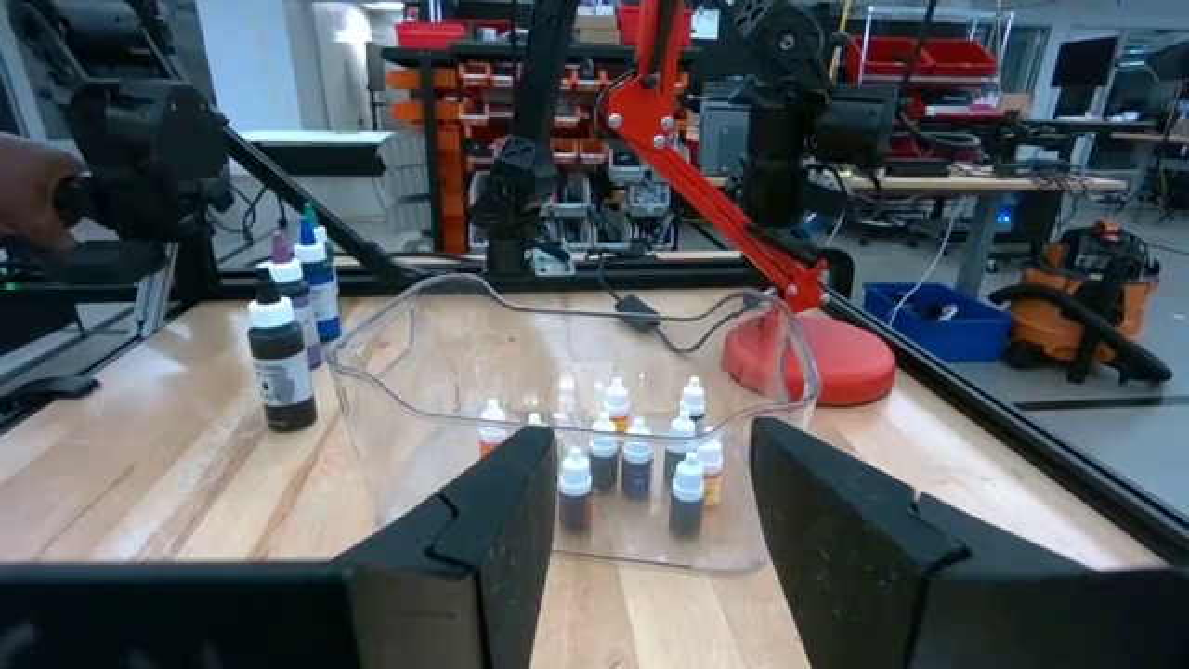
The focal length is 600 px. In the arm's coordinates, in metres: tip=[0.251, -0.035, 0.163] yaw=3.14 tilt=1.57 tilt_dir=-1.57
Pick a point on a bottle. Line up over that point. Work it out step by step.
Bottle: at (274, 331)
Going straight down, the gripper lands: below the image
Error right in the image ~ -0.236 m
Error up in the image ~ 0.297 m
Image right, in the arm's axes = (cos(yaw), sin(yaw)) = (cos(3.14), sin(3.14)) = (-1.000, 0.002)
Image up, in the arm's axes = (-sin(yaw), cos(yaw)) = (-0.002, -1.000)
Move = error right * image right + error up * image up = -0.236 * (-1.000, 0.002) + 0.297 * (-0.002, -1.000) = (0.235, -0.297) m
Target = tip + move = (0.251, -0.035) + (0.235, -0.297) = (0.486, -0.332) m
Length of the move = sqrt(0.235**2 + (-0.297)**2) = 0.379 m
Lined up already (within 0.02 m)? 0.379 >= 0.02, so no
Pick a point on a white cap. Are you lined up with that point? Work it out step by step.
White cap: at (576, 465)
Going straight down, the gripper lands: below the image
Error right in the image ~ -0.019 m
Error up in the image ~ 0.162 m
Image right, in the arm's axes = (cos(yaw), sin(yaw)) = (cos(3.14), sin(3.14)) = (-1.000, 0.002)
Image up, in the arm's axes = (-sin(yaw), cos(yaw)) = (-0.002, -1.000)
Move = error right * image right + error up * image up = -0.019 * (-1.000, 0.002) + 0.162 * (-0.002, -1.000) = (0.019, -0.162) m
Target = tip + move = (0.251, -0.035) + (0.019, -0.162) = (0.270, -0.197) m
Length of the move = sqrt(0.019**2 + (-0.162)**2) = 0.163 m
Lined up (within 0.02 m)? 0.163 >= 0.02, so no
